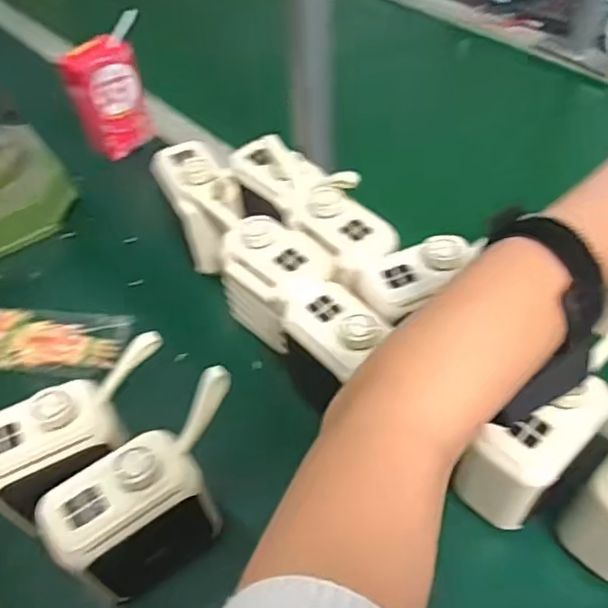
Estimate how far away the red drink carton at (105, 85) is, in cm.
63.1
